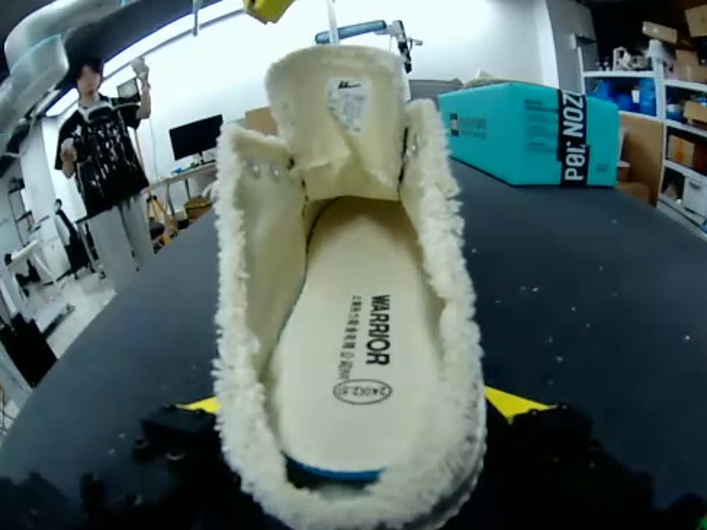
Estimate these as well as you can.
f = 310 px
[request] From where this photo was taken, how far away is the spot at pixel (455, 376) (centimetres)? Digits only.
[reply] 6.3
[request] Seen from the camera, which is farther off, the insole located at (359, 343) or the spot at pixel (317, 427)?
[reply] insole located at (359, 343)
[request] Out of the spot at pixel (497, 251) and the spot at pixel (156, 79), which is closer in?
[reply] spot at pixel (497, 251)
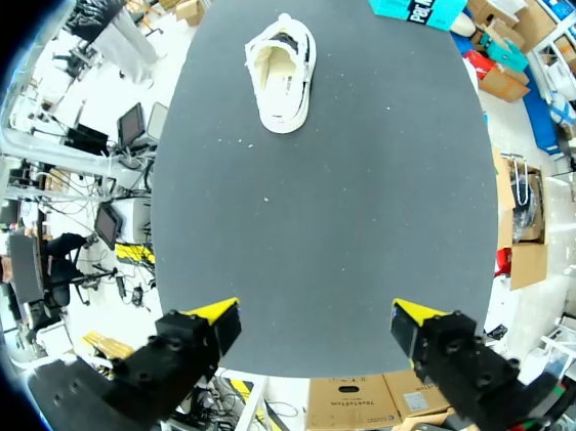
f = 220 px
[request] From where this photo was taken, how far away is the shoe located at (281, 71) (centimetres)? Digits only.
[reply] 32.2
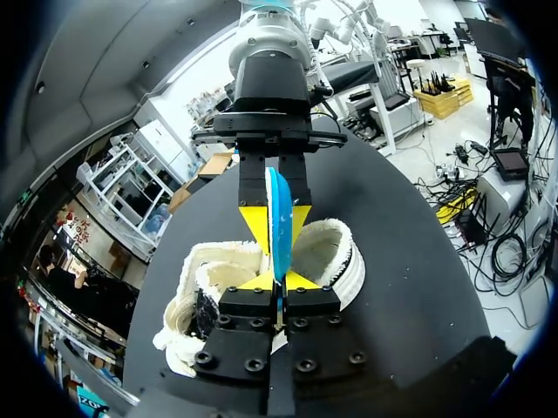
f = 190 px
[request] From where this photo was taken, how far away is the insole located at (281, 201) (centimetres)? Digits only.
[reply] 9.8
